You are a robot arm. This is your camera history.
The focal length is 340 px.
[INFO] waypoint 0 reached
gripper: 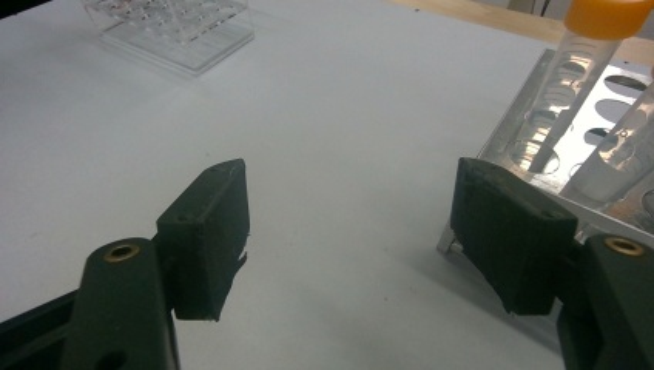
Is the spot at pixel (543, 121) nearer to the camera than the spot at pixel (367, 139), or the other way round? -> spot at pixel (543, 121)
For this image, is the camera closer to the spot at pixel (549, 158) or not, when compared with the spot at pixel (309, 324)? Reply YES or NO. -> YES.
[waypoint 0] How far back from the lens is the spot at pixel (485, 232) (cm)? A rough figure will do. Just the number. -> 9
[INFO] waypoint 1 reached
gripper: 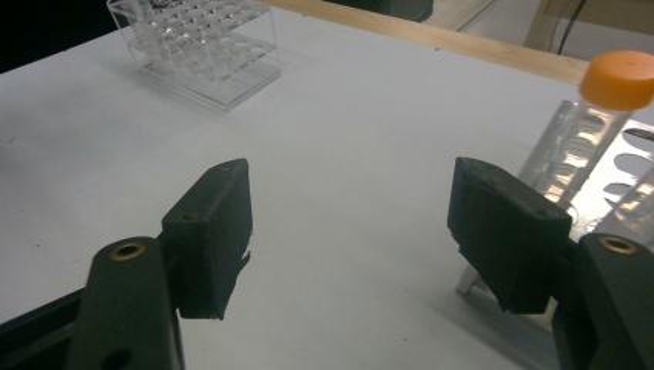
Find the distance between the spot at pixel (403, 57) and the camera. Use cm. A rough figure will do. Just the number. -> 38
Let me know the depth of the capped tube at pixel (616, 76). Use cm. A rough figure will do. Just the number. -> 11
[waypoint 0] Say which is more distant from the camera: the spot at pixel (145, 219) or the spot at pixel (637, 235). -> spot at pixel (145, 219)
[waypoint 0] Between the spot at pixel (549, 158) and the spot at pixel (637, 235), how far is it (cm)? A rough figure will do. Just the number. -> 4
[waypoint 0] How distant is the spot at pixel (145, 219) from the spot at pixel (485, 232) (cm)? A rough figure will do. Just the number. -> 19
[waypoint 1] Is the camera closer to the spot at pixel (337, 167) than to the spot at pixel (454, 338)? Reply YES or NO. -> NO.
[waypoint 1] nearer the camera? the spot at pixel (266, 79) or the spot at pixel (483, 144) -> spot at pixel (483, 144)
